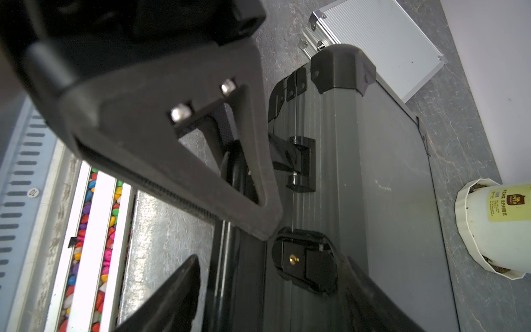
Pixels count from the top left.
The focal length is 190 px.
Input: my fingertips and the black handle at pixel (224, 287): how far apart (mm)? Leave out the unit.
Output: 23
